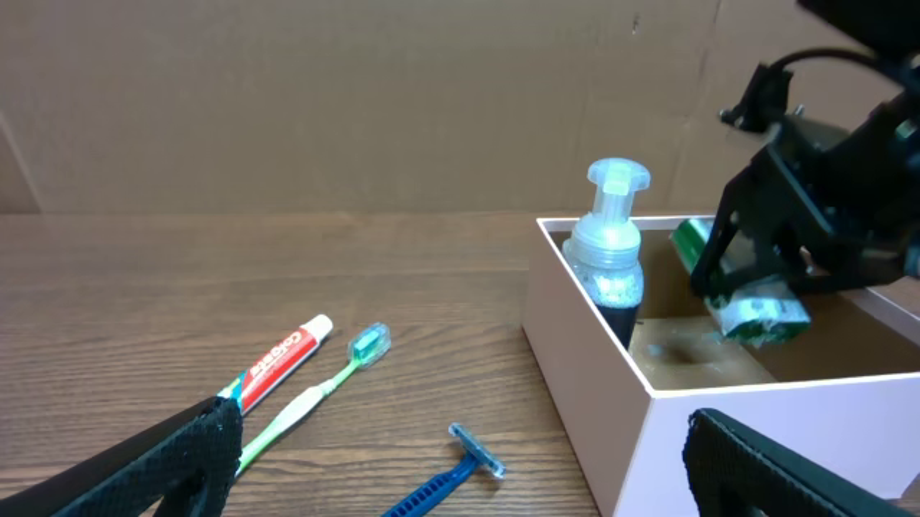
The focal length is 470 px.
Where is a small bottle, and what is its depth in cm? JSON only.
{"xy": [601, 246], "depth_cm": 27.8}
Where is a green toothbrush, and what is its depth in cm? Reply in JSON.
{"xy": [368, 345], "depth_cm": 35.1}
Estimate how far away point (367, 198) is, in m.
0.605
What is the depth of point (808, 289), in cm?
29.0
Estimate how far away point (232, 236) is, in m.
0.536
